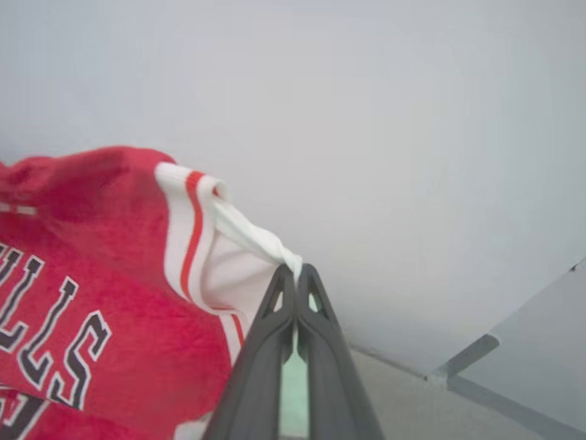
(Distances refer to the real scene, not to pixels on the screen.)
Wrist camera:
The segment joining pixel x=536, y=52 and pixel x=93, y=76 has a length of 17.9 inches.
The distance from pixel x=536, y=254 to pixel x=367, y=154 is 8.0 inches.
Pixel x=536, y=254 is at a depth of 12.0 inches.
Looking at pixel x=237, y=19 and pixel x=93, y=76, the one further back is pixel x=93, y=76.
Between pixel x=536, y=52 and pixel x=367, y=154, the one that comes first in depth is pixel x=536, y=52.
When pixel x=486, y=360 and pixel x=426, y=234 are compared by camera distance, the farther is pixel x=486, y=360.
